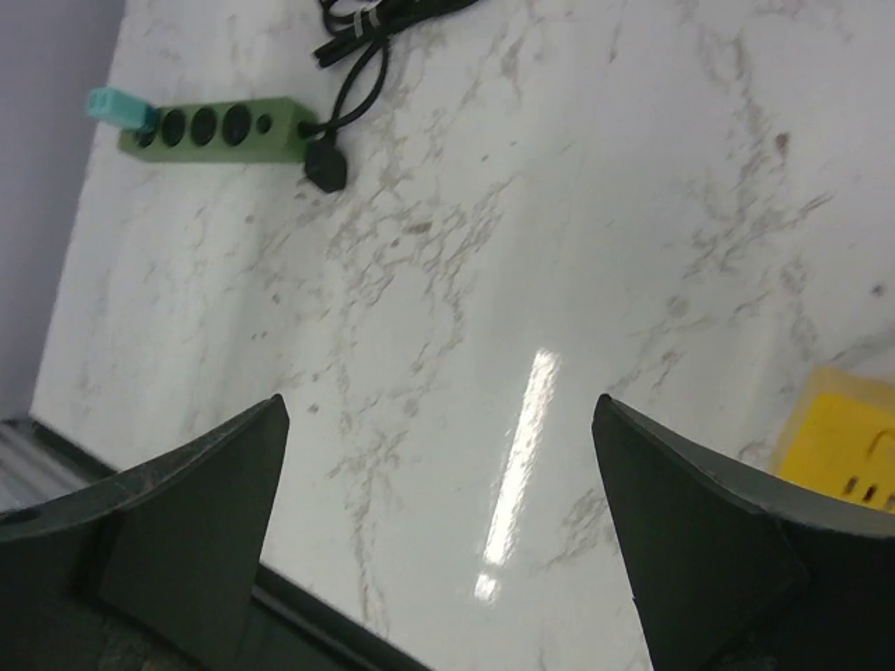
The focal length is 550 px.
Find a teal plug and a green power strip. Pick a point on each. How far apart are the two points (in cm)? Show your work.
Teal plug: pixel (109, 105), depth ≈ 48.8 cm
Green power strip: pixel (241, 132), depth ≈ 46.6 cm
Difference in the image plane ≈ 13.2 cm
Depth difference = 48.8 - 46.6 = 2.2 cm
Total distance = sqrt(difference in the image plane^2 + depth difference^2) = sqrt(13.2^2 + 2.2^2) = 13.4 cm
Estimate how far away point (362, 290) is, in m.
0.43
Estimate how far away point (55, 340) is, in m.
0.64
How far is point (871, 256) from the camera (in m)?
0.28
